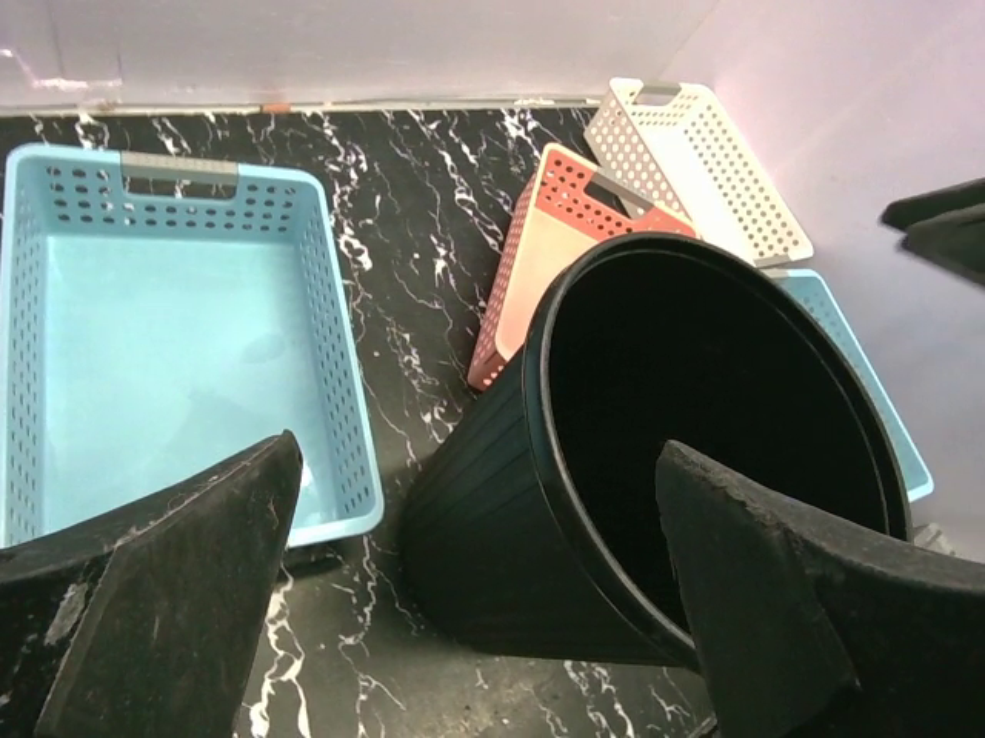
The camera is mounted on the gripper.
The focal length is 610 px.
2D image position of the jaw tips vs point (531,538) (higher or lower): Higher.
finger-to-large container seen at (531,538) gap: 15 centimetres.
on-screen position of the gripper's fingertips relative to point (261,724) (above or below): Above.
